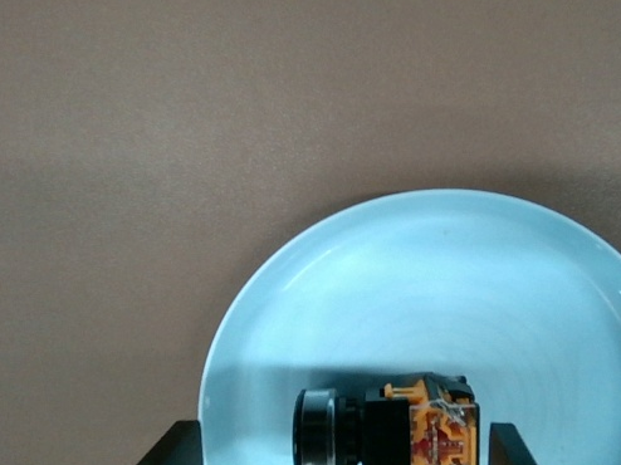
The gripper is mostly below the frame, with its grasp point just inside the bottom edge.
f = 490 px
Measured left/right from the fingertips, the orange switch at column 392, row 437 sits 1.6cm right.
